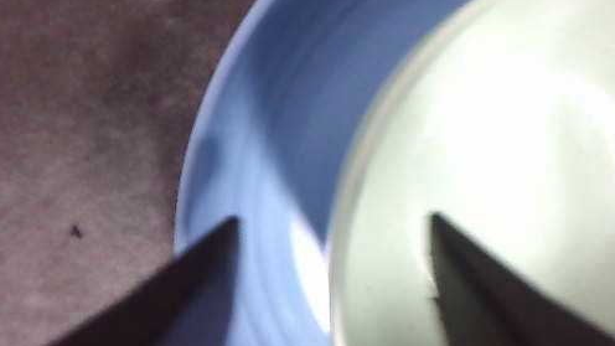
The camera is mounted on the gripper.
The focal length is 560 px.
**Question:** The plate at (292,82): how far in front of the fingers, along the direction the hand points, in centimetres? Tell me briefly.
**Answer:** Still 3.7cm.

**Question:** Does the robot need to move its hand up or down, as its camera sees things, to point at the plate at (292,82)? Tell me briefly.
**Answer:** Nudge it up.

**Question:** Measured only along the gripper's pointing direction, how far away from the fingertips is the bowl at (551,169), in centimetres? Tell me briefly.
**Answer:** Roughly 4.7cm.

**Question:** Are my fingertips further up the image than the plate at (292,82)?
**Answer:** No.

